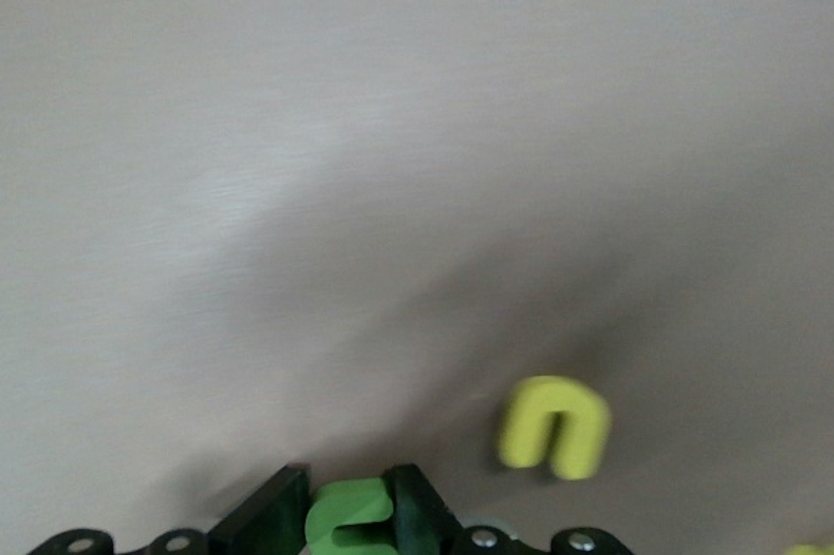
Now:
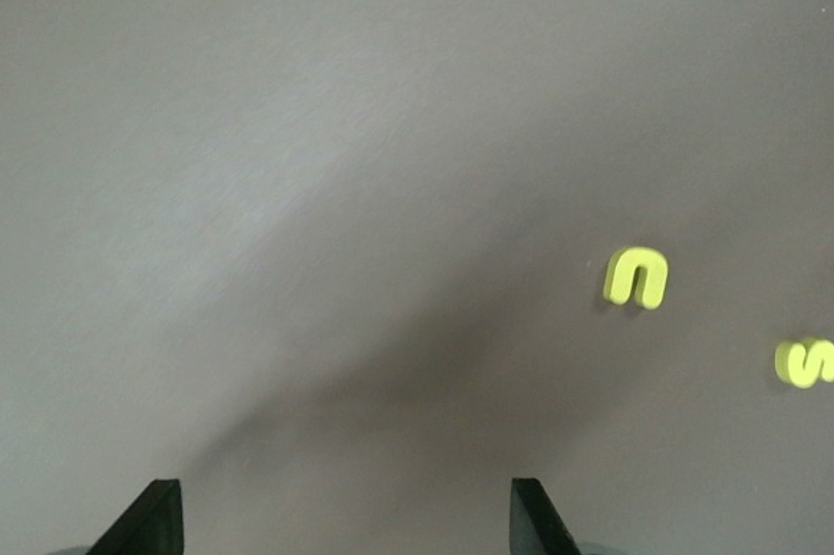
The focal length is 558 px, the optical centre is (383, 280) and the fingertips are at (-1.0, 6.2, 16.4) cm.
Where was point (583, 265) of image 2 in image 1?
[470, 399]
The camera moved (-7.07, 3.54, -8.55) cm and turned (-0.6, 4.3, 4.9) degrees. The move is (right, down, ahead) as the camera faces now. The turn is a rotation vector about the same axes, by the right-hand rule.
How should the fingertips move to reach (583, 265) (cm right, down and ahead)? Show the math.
Same point in image 1: (470, 399)
Lens distortion: small
Without the rotation = (470, 399) rotated by (0.6, -4.3, -4.9) degrees = (437, 386)
Parallax in x = 437 − 583 = -146 px
Pixels from centre = 437 − 383 = 54 px
Depth = (focal length × move right − pixels from centre × move ahead) ÷ parallax = (558 × (-7.07) − 54 × (-8.55)) ÷ (-146) = (-3945.06 − (-461.7)) ÷ (-146) = -3483.36 ÷ (-146) = 23.9 cm
Right of the camera = (x − centre x) × depth ÷ focal length = (583 − 383) × 23.9 ÷ 558 = 8.6 cm
Down from the camera = (y − centre y) × depth ÷ focal length = (265 − 280) × 23.9 ÷ 558 = -0.6 cm
Offset = (right, down, depth) − fingertips = (8.6, -0.6, 23.9) − (-1.0, 6.2, 16.4) = (9.6, -6.8, 7.5) cm
Between the fingers? no
